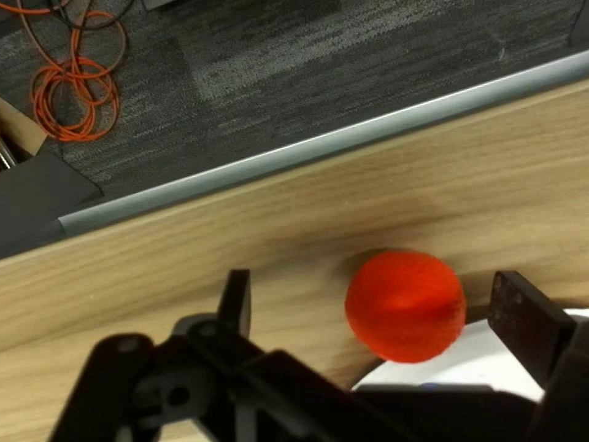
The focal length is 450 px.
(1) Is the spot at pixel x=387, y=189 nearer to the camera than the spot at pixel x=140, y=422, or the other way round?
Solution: the spot at pixel x=140, y=422
